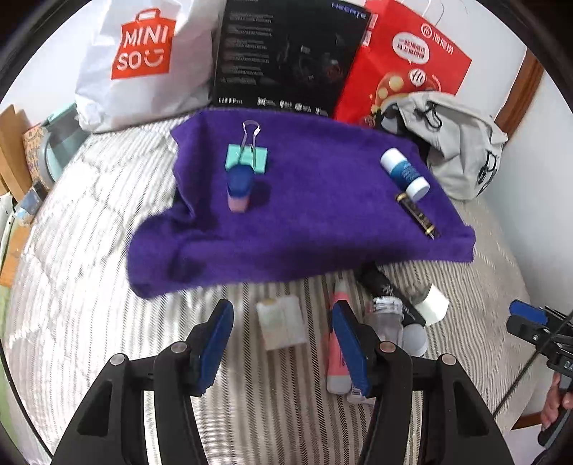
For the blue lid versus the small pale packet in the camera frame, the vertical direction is up.
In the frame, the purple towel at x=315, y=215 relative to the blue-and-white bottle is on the left.
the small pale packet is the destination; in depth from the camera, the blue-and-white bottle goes closer
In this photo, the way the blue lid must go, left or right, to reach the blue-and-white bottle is right.
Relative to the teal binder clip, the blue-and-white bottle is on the right in the image.
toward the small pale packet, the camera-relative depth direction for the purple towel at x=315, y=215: closer
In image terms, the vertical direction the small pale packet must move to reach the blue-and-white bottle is up.
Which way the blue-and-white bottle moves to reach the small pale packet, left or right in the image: left.
